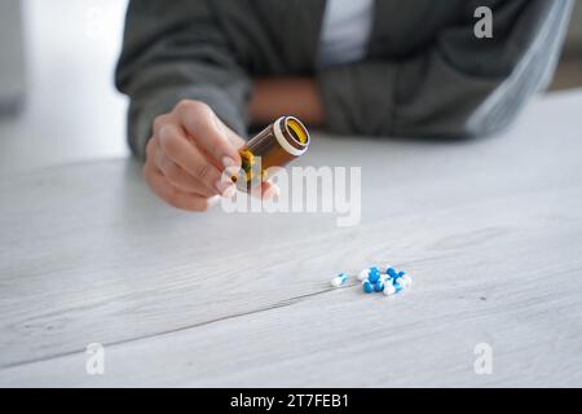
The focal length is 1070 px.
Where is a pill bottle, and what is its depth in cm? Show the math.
Position in the image: (270, 150)
Opposite edges: (236, 183), (301, 123)
Span in the image = √((301 - 236)² + (183 - 123)²) = 88 px
True span ≈ 8.0 cm
Distance from the camera = focal length · true span / span in the image = 1070 · 8.0 / 88 = 97.3 cm
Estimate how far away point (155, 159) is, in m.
1.062
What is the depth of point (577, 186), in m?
1.164
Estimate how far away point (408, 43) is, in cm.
132.6
